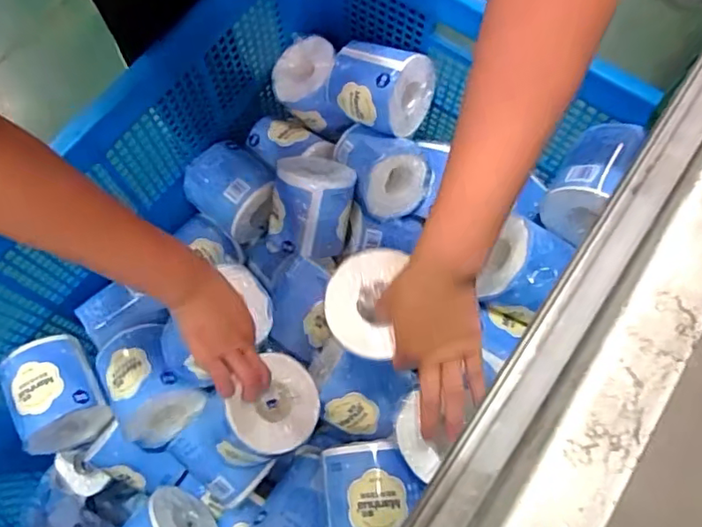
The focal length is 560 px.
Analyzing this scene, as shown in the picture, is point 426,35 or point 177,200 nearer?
point 426,35

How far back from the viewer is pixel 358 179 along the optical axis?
0.756 metres

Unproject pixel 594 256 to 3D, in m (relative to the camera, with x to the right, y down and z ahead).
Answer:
(0.124, -0.003, 0.291)

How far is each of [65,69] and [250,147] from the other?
813 millimetres

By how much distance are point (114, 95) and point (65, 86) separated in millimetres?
914

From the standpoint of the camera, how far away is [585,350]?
258 millimetres

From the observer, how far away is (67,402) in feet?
2.079

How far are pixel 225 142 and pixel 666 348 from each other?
2.138ft

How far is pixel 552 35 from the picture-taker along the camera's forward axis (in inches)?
13.43

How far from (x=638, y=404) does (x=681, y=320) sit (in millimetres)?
44

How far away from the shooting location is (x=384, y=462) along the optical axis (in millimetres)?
587

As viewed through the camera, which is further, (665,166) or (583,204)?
(583,204)

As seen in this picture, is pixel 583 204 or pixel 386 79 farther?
pixel 386 79

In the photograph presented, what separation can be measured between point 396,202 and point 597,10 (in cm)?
45.4

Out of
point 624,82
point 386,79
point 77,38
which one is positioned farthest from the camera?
point 77,38

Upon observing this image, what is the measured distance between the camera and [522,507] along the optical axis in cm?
22.5

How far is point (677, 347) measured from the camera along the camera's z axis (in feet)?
0.807

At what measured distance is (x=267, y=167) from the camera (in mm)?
777

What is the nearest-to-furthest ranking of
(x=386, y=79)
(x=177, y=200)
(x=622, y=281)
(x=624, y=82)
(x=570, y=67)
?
(x=622, y=281)
(x=570, y=67)
(x=624, y=82)
(x=386, y=79)
(x=177, y=200)

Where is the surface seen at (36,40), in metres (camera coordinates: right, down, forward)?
(-0.749, -0.531, 1.300)

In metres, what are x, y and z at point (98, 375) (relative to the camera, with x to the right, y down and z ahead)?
(-0.318, 0.140, 0.690)

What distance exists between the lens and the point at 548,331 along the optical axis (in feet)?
0.929

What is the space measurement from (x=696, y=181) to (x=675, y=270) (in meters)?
0.050
